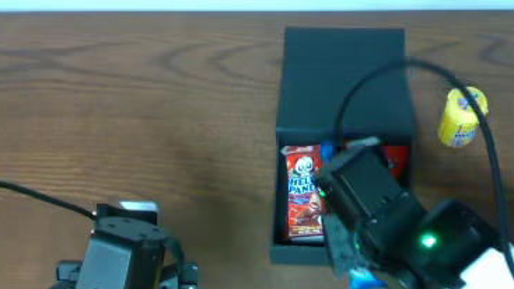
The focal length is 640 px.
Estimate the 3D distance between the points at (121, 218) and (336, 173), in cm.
18.5
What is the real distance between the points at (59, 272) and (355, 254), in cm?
29.6
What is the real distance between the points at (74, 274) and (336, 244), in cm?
25.9
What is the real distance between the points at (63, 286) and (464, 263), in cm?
38.9
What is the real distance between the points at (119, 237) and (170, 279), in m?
0.140
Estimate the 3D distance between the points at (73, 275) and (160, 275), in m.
0.081
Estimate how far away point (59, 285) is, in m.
0.631
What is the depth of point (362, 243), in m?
0.617
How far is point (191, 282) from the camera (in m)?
0.650
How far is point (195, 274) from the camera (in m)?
0.648
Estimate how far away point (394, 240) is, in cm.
53.7
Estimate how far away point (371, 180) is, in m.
0.529
